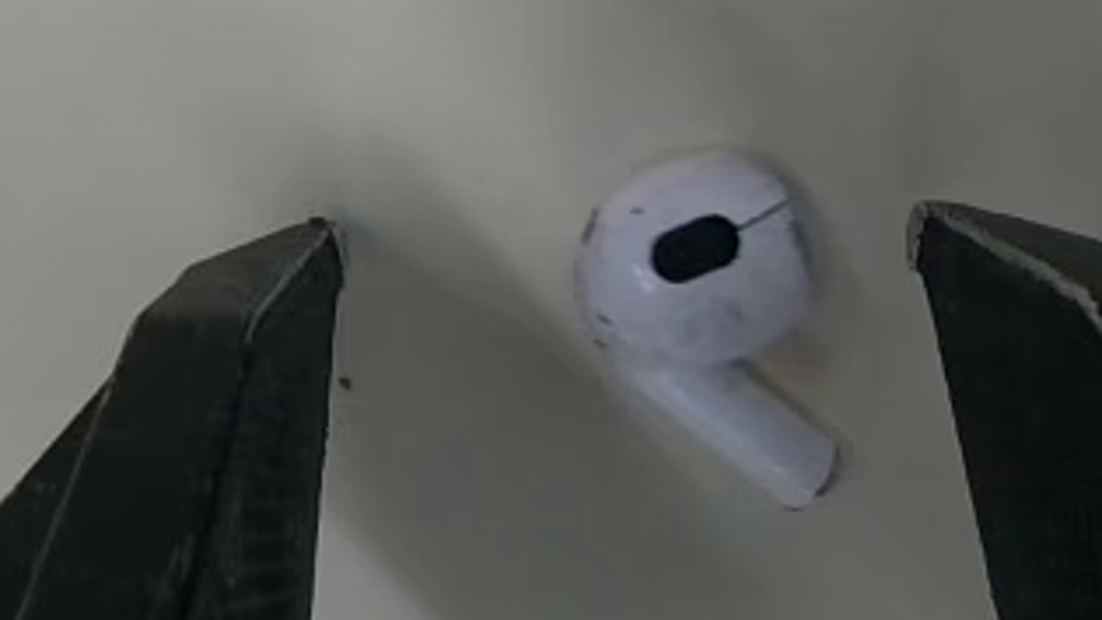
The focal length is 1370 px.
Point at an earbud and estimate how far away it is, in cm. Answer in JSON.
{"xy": [704, 274], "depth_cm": 9.9}
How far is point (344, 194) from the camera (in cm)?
10.2
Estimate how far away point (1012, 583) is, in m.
0.085
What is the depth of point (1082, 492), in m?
0.075
